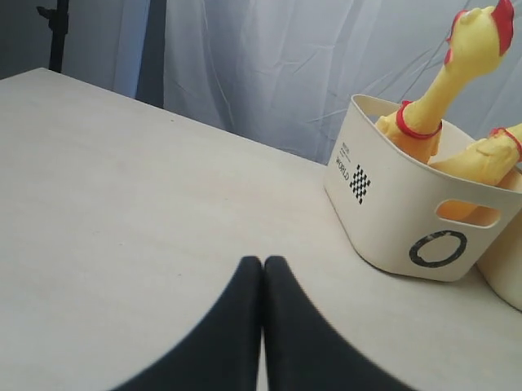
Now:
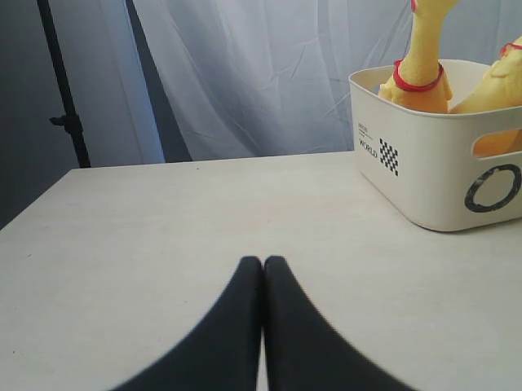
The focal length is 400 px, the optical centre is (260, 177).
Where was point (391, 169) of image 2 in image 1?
[357, 195]
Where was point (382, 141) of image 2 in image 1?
[360, 167]
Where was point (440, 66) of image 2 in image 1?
[440, 123]
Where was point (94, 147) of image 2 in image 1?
[67, 54]
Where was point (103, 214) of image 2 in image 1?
[60, 126]
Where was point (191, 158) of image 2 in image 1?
[162, 105]
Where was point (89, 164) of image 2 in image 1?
[59, 69]
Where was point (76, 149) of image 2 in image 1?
[52, 48]
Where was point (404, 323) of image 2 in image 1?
hidden
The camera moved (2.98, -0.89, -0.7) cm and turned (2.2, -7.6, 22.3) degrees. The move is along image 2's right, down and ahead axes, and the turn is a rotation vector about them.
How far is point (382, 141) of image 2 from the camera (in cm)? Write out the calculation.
Match in image 1: (360, 167)
Lens distortion: small
Without the rotation = (360, 167) rotated by (-2.2, 7.6, -22.3) degrees = (408, 133)
Shift in x = 408 - 382 = 26 px
Pixels from centre = 408 - 260 = 148 px
Depth = (focal length × move right - pixels from centre × move ahead) / shift = (400 × 2.98 - 148 × (-0.7)) / 26 = (1192 - (-103.6)) / 26 = 1295.6 / 26 = 49.8 cm
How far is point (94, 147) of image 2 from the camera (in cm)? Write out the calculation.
Match in image 1: (67, 54)
Lens distortion: small
Without the rotation = (67, 54) rotated by (-2.2, 7.6, -22.3) degrees = (102, 144)
Shift in x = 102 - 94 = 8 px, too small to triangulate
Estimated depth ≈ 110.4 cm
